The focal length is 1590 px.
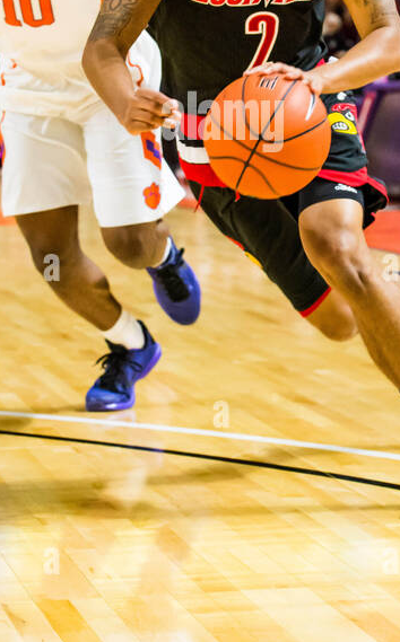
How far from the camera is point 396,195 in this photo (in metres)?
12.8

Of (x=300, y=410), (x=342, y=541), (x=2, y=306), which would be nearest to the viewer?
(x=342, y=541)

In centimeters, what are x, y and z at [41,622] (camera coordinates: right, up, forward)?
(-31, -58, 316)

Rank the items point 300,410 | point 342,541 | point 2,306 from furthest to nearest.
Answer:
point 2,306
point 300,410
point 342,541

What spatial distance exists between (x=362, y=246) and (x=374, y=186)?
37cm

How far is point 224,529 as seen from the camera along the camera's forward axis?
3.84 m

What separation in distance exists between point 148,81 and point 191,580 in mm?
2261

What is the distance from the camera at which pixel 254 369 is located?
5.98 m

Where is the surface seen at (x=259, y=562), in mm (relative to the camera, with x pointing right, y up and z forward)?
(131, -530, 3564)

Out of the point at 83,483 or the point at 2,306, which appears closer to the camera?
the point at 83,483

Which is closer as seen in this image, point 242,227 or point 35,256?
point 242,227

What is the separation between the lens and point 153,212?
5207mm

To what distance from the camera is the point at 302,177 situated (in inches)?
152

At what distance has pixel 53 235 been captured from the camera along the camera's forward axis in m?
5.34

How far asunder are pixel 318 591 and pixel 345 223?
98cm

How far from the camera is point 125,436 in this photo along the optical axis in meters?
4.89

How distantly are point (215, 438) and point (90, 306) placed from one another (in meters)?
0.77

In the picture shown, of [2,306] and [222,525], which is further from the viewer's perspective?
[2,306]

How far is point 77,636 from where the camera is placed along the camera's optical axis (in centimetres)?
307

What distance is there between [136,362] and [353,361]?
1086 mm

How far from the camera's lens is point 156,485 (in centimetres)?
429

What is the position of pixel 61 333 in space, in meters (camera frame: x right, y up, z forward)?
(-0.60, -0.05, 6.97)

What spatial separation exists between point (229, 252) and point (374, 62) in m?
6.42
